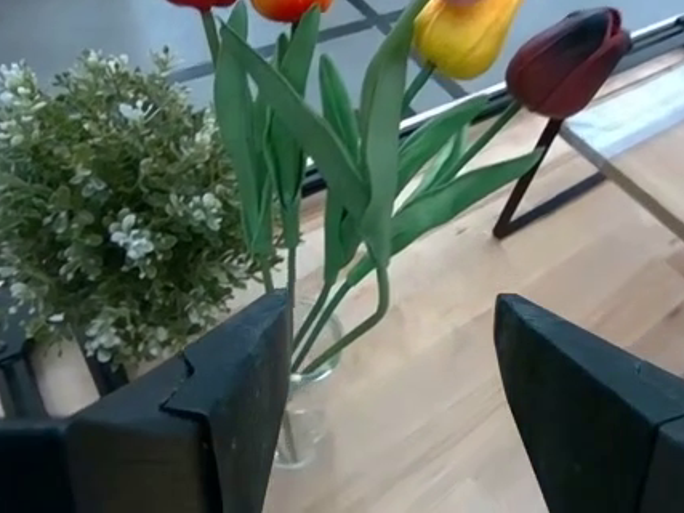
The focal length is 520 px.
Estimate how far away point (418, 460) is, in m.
0.368
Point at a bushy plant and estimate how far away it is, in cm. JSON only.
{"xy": [92, 207], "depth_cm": 25.7}
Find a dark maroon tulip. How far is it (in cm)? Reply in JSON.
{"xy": [563, 64], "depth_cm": 18.8}
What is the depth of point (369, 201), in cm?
19.8
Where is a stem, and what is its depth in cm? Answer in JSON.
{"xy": [207, 13], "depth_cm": 18.9}
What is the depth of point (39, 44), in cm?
191.8
